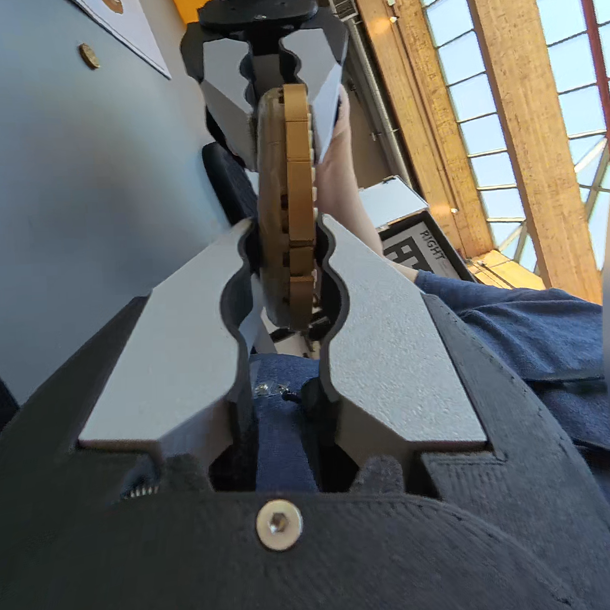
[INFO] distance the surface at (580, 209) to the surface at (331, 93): 5518 mm.
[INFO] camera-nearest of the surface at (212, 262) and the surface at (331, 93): The surface at (212, 262).
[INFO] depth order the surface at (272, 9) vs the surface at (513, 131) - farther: The surface at (513, 131).
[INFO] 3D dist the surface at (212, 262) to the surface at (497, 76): 5038 mm.
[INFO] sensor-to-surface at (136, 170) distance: 248 mm.
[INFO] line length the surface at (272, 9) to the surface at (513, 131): 4956 mm.
